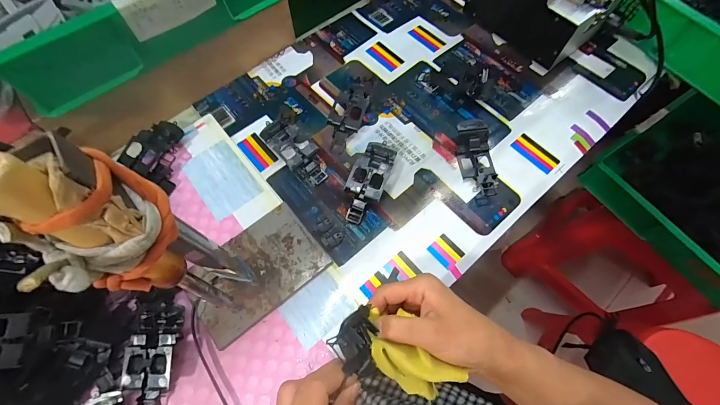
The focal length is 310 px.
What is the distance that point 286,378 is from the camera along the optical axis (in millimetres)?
327

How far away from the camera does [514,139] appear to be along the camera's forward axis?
0.45 metres

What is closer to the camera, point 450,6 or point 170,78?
point 170,78

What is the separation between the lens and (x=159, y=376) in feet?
1.01

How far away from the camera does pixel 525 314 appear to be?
104.3 centimetres

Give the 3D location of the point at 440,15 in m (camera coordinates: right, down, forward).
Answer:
(0.139, -0.323, 0.543)

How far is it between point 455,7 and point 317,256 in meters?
0.50

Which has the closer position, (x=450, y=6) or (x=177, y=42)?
(x=177, y=42)

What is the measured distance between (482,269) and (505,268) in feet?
0.34

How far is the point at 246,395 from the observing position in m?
0.32

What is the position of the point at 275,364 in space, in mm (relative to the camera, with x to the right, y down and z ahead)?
(-90, 171, 333)

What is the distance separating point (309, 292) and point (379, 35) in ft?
1.39

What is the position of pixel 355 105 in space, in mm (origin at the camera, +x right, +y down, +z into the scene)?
(-6, -133, 433)

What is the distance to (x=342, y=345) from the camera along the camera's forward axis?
0.832 ft

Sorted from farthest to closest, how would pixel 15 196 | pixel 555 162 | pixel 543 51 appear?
pixel 543 51, pixel 555 162, pixel 15 196

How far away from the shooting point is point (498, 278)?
1093 millimetres

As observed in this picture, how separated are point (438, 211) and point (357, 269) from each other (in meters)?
0.13

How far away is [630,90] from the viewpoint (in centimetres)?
47.6

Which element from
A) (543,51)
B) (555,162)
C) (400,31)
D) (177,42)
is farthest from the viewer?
(400,31)

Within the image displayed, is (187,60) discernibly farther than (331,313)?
Yes

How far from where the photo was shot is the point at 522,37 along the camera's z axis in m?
0.49

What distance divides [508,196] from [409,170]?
0.437 feet

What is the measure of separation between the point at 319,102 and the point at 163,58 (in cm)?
20.2
